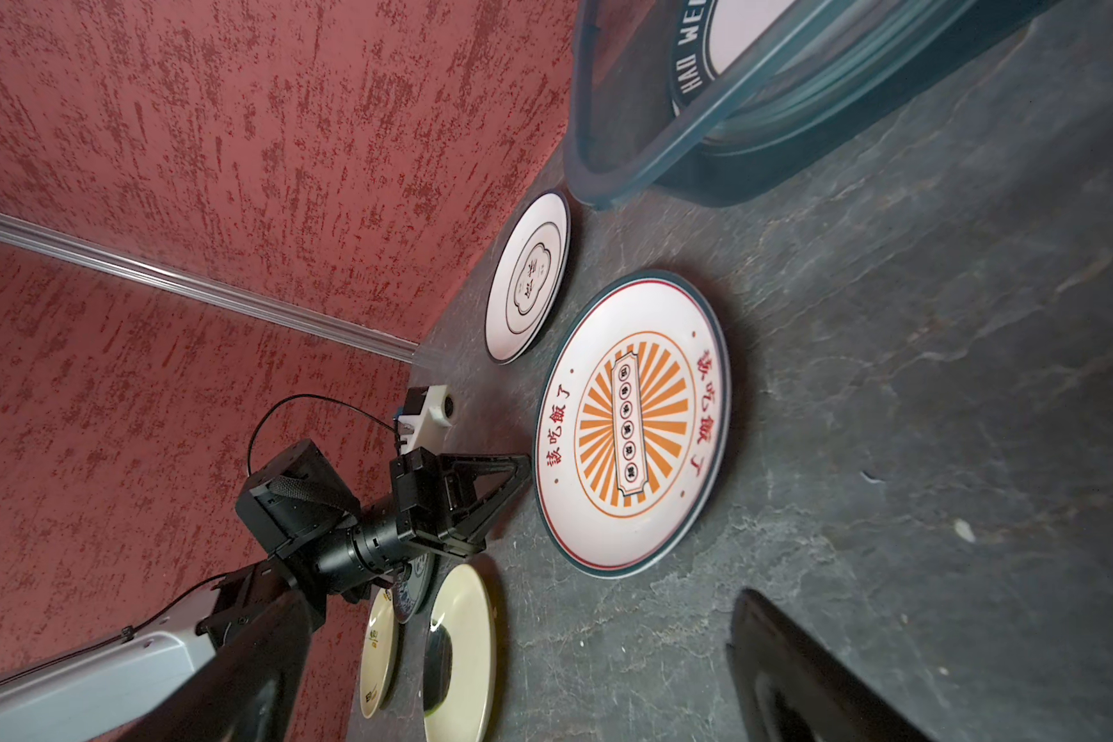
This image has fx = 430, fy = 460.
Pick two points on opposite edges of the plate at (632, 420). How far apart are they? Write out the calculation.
Physical size ≈ 17.7 cm
Edges: (608, 577), (656, 271)
Apparent size = sqrt((656 - 608)^2 + (577 - 271)^2) = 310 px
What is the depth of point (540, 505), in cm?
33.1
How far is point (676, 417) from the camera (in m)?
0.24
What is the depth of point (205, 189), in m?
0.66
